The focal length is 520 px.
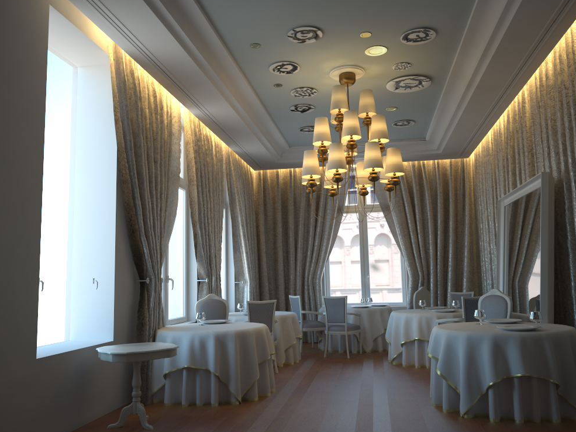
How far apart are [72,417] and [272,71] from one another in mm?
4910

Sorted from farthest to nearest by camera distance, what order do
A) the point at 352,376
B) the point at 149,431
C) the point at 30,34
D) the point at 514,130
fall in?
the point at 514,130, the point at 352,376, the point at 149,431, the point at 30,34

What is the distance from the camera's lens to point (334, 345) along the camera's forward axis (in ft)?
33.7

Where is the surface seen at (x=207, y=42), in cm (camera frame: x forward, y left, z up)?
(624, 96, 208)

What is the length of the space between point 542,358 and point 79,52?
5.94m

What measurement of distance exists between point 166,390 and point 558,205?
5.26m

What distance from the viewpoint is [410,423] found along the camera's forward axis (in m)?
4.99

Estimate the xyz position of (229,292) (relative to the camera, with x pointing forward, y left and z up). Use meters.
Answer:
(11.07, 1.25, -1.63)

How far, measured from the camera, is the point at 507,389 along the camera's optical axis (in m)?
5.10

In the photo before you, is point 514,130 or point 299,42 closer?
point 299,42

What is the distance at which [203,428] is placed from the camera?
4981 millimetres

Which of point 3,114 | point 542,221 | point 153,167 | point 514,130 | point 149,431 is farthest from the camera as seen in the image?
point 514,130

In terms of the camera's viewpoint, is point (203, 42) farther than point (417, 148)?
No

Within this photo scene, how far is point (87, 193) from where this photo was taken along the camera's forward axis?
6138mm

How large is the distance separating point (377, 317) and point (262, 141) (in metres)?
4.10

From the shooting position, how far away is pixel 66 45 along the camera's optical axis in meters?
5.79

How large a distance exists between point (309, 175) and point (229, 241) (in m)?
4.54

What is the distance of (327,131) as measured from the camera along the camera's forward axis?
22.8 ft

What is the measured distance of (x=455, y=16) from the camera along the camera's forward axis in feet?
19.3

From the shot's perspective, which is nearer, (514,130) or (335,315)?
(514,130)

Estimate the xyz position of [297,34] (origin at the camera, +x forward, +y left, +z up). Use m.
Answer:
(6.19, -0.11, 2.16)

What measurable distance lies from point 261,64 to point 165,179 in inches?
80.9

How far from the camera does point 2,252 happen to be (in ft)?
13.7
